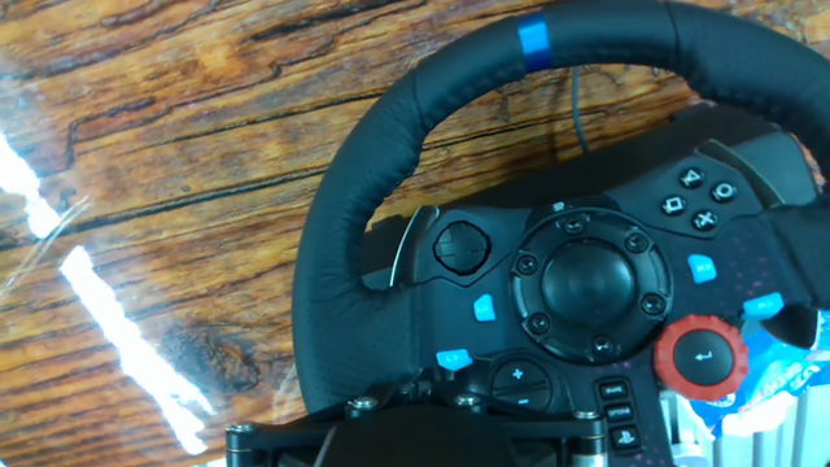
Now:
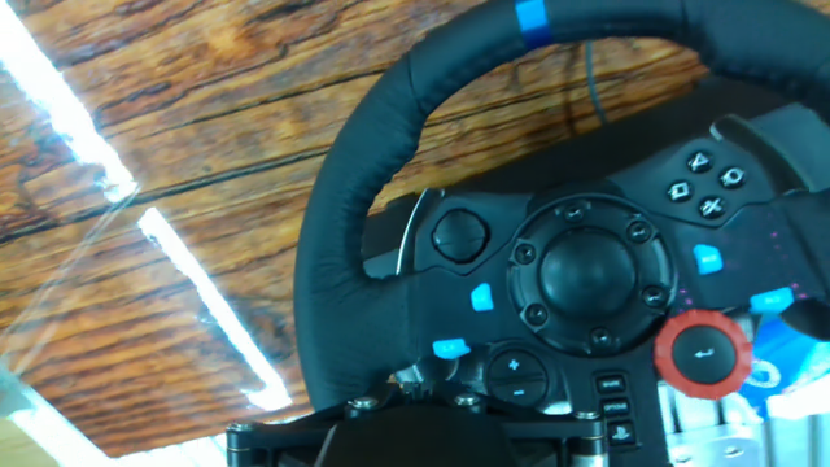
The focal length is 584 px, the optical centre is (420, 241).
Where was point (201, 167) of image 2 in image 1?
[179, 187]
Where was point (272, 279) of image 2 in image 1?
[246, 304]
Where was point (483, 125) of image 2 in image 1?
[470, 152]
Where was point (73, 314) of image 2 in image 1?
[21, 343]
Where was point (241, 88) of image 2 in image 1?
[229, 108]
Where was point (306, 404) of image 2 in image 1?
hidden
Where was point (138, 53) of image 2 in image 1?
[122, 67]
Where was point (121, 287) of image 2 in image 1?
[79, 313]
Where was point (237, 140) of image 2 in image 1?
[220, 160]
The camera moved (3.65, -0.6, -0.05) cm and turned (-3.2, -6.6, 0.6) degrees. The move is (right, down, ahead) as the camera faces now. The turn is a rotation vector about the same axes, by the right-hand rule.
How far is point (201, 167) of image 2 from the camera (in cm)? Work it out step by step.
Same point in image 1: (179, 187)
Lens distortion: small
Without the rotation = (179, 187) rotated by (3.2, 6.6, -0.6) degrees = (253, 159)
Shift in x = 253 - 201 = 52 px
Pixels from centre = 253 - 420 = -167 px
Depth = (focal length * move right - pixels from centre * move ahead) / shift = (584 * 3.65 - (-167) * (-0.05)) / 52 = (2131.6 - 8.35) / 52 = 2123.25 / 52 = 40.8 cm
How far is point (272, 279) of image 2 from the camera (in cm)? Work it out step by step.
Same point in image 1: (246, 304)
Lens distortion: small
Without the rotation = (246, 304) rotated by (3.2, 6.6, -0.6) degrees = (318, 271)
Shift in x = 318 - 272 = 46 px
Pixels from centre = 318 - 420 = -102 px
Depth = (focal length * move right - pixels from centre * move ahead) / shift = (584 * 3.65 - (-102) * (-0.05)) / 46 = (2131.6 - 5.1) / 46 = 2126.5 / 46 = 46.2 cm
